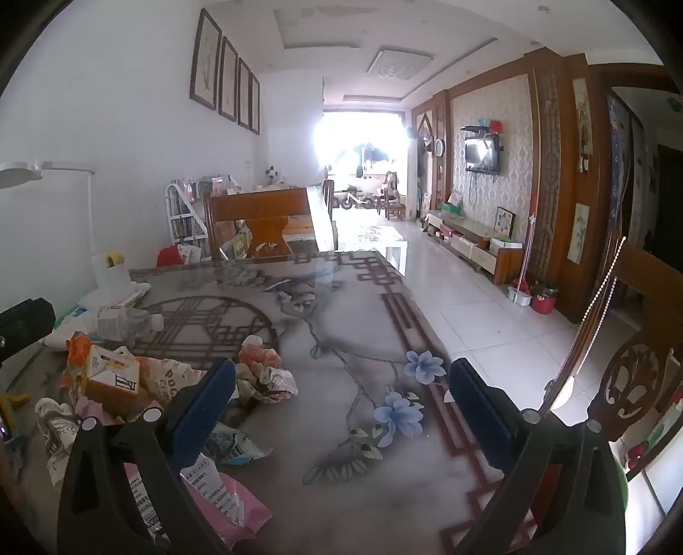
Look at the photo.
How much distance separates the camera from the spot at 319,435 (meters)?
0.237
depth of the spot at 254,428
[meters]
0.241
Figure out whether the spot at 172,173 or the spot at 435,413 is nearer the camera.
spot at 435,413
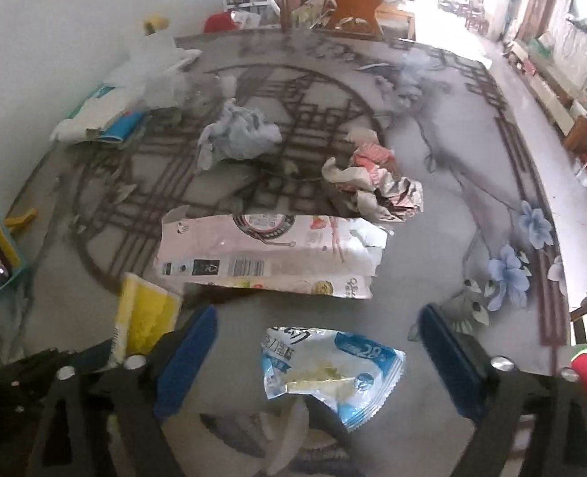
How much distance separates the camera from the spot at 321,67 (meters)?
0.403
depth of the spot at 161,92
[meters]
0.318
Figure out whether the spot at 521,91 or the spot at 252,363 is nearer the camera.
spot at 252,363
